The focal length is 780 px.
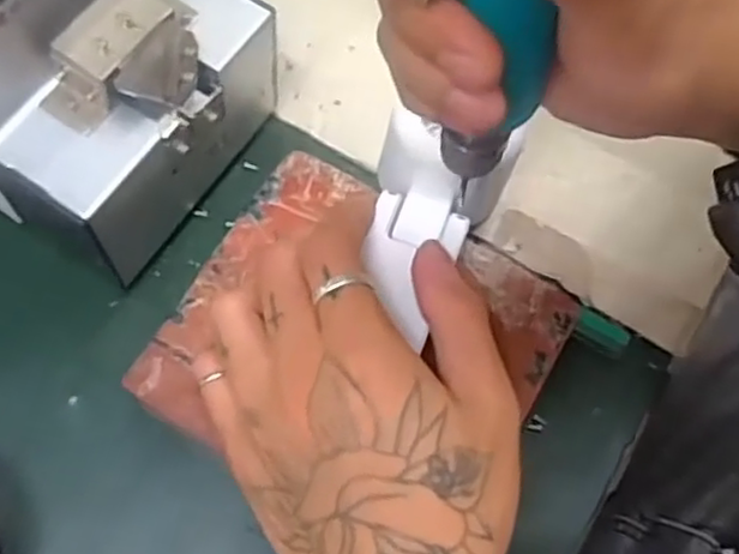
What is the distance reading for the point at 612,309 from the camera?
0.37m

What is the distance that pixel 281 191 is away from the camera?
34.0 cm

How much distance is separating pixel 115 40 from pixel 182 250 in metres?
0.11

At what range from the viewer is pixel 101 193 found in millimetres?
290

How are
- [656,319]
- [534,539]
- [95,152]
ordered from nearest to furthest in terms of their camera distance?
[95,152] < [534,539] < [656,319]

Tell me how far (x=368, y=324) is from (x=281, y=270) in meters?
0.04

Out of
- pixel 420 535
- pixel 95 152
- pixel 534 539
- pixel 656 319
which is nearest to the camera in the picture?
pixel 420 535

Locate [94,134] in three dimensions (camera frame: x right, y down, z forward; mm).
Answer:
(-109, -56, 298)

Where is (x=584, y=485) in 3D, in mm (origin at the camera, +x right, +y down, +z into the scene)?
(92, 89, 346)

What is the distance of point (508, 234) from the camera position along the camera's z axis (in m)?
0.38

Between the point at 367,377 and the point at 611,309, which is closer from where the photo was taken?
the point at 367,377

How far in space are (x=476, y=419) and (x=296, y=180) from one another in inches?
5.52

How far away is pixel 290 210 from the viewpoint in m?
0.34

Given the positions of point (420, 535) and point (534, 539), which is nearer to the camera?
point (420, 535)

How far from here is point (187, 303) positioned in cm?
32.0

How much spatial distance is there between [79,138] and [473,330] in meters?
0.17

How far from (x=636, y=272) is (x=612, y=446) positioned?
8.4 cm

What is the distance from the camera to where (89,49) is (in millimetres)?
283

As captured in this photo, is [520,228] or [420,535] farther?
[520,228]

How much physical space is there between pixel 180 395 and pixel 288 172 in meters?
0.11

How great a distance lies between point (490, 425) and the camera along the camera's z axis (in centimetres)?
26.0

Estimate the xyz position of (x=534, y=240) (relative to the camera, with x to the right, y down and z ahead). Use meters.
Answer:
(0.080, -0.018, 0.384)

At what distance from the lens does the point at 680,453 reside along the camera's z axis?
475 mm
